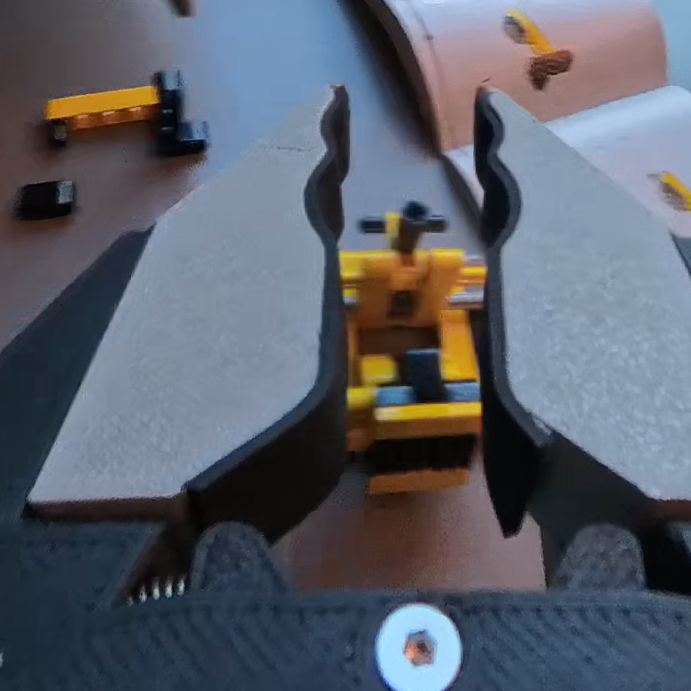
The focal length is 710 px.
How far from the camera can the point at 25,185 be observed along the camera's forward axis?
0.691 ft

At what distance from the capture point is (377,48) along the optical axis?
0.813 ft

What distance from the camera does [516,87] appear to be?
0.753ft

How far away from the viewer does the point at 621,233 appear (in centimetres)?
9.2

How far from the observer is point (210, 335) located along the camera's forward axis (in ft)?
0.27

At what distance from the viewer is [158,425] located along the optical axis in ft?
0.25

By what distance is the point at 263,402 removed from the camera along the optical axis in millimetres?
77
